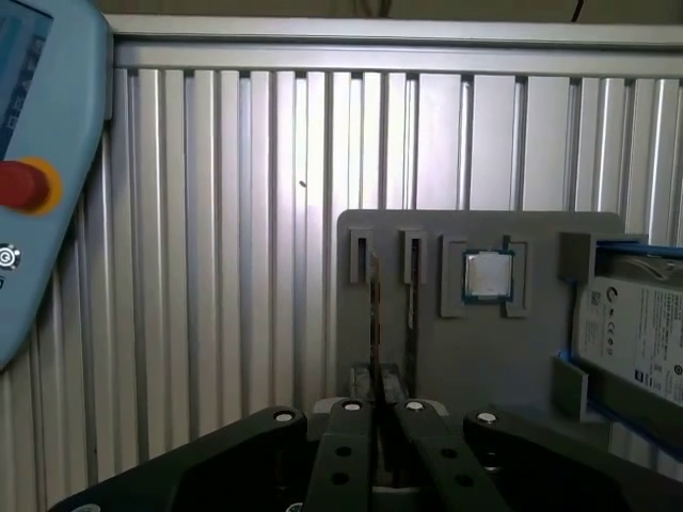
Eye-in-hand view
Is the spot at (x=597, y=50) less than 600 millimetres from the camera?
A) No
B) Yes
B) Yes

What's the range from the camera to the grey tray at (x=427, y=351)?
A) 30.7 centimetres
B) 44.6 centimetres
A) 30.7 centimetres

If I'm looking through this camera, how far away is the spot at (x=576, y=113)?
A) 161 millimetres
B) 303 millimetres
B) 303 millimetres

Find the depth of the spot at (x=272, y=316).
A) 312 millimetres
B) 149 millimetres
A) 312 millimetres

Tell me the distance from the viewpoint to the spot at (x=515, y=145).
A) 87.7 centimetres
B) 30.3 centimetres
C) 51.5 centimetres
B) 30.3 centimetres

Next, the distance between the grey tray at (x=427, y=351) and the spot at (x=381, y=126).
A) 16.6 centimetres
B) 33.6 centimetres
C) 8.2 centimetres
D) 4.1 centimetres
A) 16.6 centimetres

